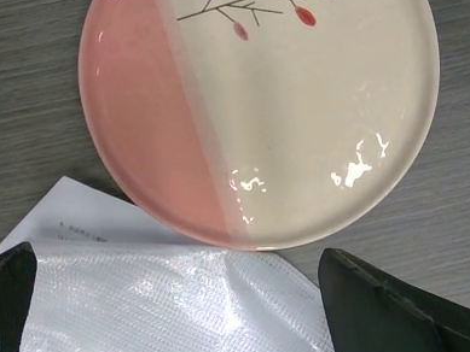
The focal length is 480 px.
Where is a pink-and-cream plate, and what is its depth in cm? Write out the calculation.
Pixel: (259, 63)
Endpoints: (80, 78), (437, 78)
Size in the image = 437 - 80 = 357 px
Real size: about 21.2 cm
Depth = focal length * real size / size in the image = 480 * 21.2 / 357 = 28.5 cm
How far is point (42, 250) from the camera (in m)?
0.287
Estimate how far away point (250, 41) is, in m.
0.284
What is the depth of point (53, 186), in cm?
29.7
